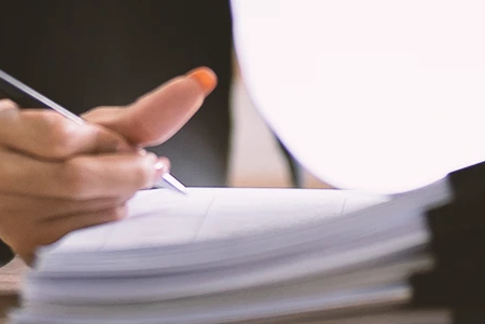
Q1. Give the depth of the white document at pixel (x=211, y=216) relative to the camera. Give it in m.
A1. 0.763 m

